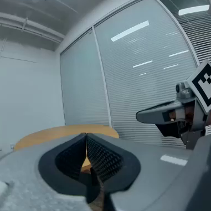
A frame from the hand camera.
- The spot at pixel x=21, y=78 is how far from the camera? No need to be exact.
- 1.1 m
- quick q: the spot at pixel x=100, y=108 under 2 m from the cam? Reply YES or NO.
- YES
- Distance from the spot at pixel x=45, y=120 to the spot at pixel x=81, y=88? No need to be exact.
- 1.1 m
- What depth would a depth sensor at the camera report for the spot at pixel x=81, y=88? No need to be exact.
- 1.4 m
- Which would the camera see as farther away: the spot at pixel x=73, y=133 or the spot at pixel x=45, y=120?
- the spot at pixel x=45, y=120
